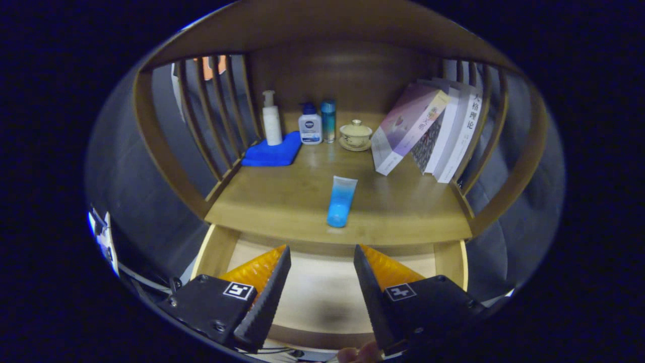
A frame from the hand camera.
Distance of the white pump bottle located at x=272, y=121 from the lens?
About 39.5 cm
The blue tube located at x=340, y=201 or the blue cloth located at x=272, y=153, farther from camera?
The blue cloth
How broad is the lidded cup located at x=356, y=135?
About 7.9 cm
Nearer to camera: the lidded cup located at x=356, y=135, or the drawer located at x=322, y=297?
The drawer
